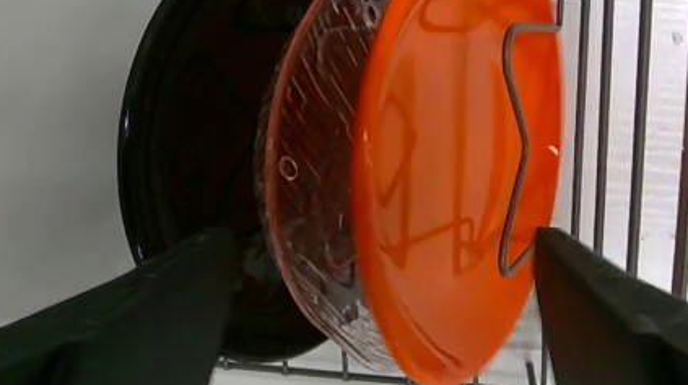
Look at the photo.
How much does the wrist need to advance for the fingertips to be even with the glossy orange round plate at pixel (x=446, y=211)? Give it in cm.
The glossy orange round plate at pixel (x=446, y=211) is 2 centimeters ahead.

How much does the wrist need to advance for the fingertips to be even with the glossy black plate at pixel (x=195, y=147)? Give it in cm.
The glossy black plate at pixel (x=195, y=147) is 4 centimeters ahead.

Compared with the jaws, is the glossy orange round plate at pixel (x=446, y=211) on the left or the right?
The glossy orange round plate at pixel (x=446, y=211)? right.

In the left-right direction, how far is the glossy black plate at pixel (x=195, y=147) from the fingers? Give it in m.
About 0.05 meters to the left, I think.

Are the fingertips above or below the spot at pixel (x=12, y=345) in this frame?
The fingertips appear above the spot at pixel (x=12, y=345) in the frame.

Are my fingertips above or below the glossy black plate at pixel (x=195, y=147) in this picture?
The fingertips appear below the glossy black plate at pixel (x=195, y=147) in the picture.

